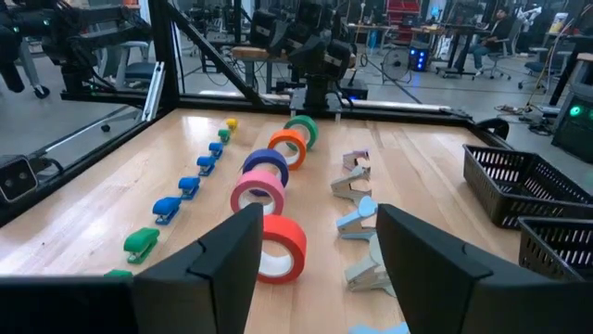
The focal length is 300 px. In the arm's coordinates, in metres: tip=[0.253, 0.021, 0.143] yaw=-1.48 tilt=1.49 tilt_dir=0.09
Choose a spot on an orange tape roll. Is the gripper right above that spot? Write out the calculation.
Orange tape roll: pixel (281, 268)
Going straight down, the gripper lands: below the picture
Offset right in the picture ≈ -0.018 m
Offset up in the picture ≈ 0.122 m
Picture right, in the arm's axes = (cos(yaw), sin(yaw)) = (cos(-1.48), sin(-1.48)) = (0.091, -0.996)
Picture up, in the arm's axes = (-sin(yaw), cos(yaw)) = (0.996, 0.091)
Move = offset right × picture right + offset up × picture up = -0.018 × (0.091, -0.996) + 0.122 × (0.996, 0.091) = (0.120, 0.029) m
New position = tip + move = (0.253, 0.021) + (0.120, 0.029) = (0.373, 0.050) m
Length of the move = √(0.120² + 0.029²) = 0.123 m
Lined up (within 0.02 m)? 0.123 ≥ 0.02, so no
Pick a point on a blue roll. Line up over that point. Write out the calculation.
Blue roll: pixel (264, 156)
Going straight down, the gripper lands: below the picture
Offset right in the picture ≈ -0.046 m
Offset up in the picture ≈ 0.262 m
Picture right, in the arm's axes = (cos(yaw), sin(yaw)) = (cos(-1.48), sin(-1.48)) = (0.091, -0.996)
Picture up, in the arm's axes = (-sin(yaw), cos(yaw)) = (0.996, 0.091)
Move = offset right × picture right + offset up × picture up = -0.046 × (0.091, -0.996) + 0.262 × (0.996, 0.091) = (0.257, 0.070) m
New position = tip + move = (0.253, 0.021) + (0.257, 0.070) = (0.510, 0.091) m
Length of the move = √(0.257² + 0.070²) = 0.266 m
Lined up before the move (within 0.02 m)? 0.266 ≥ 0.02, so no
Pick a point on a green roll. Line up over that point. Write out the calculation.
Green roll: pixel (301, 120)
Going straight down, the gripper lands: below the picture
Offset right in the picture ≈ 0.004 m
Offset up in the picture ≈ 0.419 m
Picture right, in the arm's axes = (cos(yaw), sin(yaw)) = (cos(-1.48), sin(-1.48)) = (0.091, -0.996)
Picture up, in the arm's axes = (-sin(yaw), cos(yaw)) = (0.996, 0.091)
Move = offset right × picture right + offset up × picture up = 0.004 × (0.091, -0.996) + 0.419 × (0.996, 0.091) = (0.418, 0.034) m
New position = tip + move = (0.253, 0.021) + (0.418, 0.034) = (0.671, 0.055) m
Length of the move = √(0.418² + 0.034²) = 0.419 m
Lined up before the move (within 0.02 m)? 0.419 ≥ 0.02, so no
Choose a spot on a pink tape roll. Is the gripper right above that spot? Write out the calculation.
Pink tape roll: pixel (258, 179)
Going straight down, the gripper lands: below the picture
Offset right in the picture ≈ -0.047 m
Offset up in the picture ≈ 0.199 m
Picture right, in the arm's axes = (cos(yaw), sin(yaw)) = (cos(-1.48), sin(-1.48)) = (0.091, -0.996)
Picture up, in the arm's axes = (-sin(yaw), cos(yaw)) = (0.996, 0.091)
Move = offset right × picture right + offset up × picture up = -0.047 × (0.091, -0.996) + 0.199 × (0.996, 0.091) = (0.194, 0.065) m
New position = tip + move = (0.253, 0.021) + (0.194, 0.065) = (0.447, 0.086) m
Length of the move = √(0.194² + 0.065²) = 0.205 m
Lined up (within 0.02 m)? 0.205 ≥ 0.02, so no
